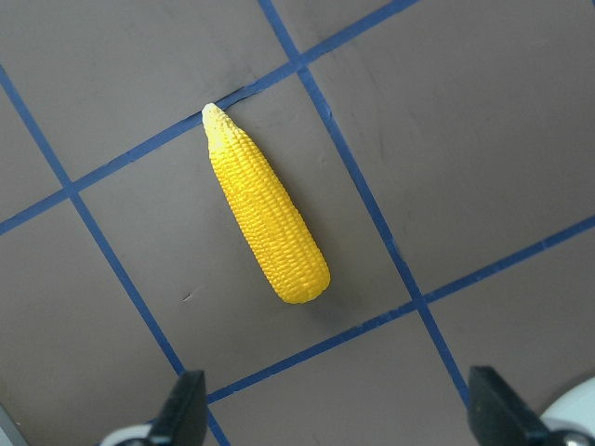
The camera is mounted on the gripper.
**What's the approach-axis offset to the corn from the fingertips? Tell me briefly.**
Around 7.6 inches forward.

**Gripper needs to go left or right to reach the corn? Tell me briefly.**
Should be left.

